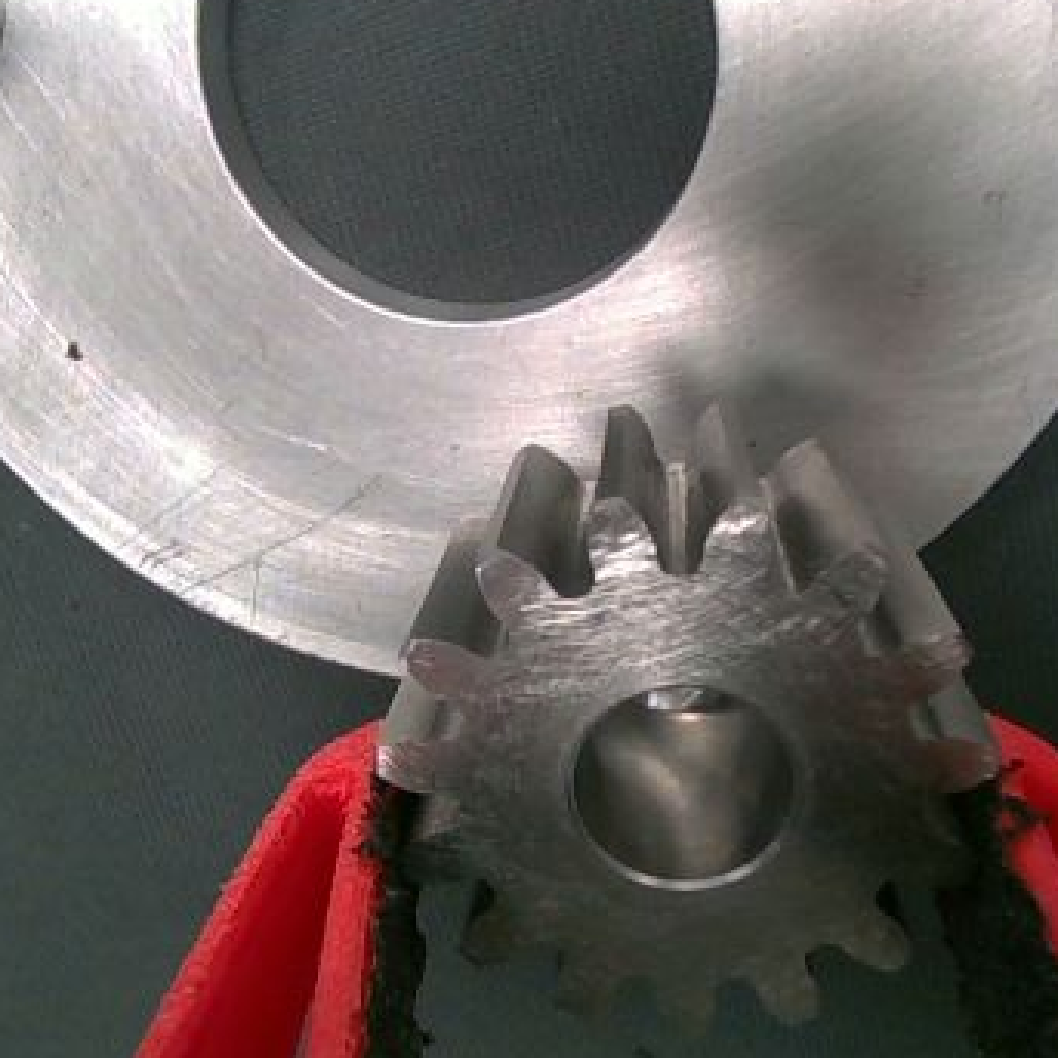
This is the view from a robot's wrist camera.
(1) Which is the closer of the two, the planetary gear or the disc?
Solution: The planetary gear
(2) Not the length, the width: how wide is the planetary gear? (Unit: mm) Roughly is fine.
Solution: 38 mm
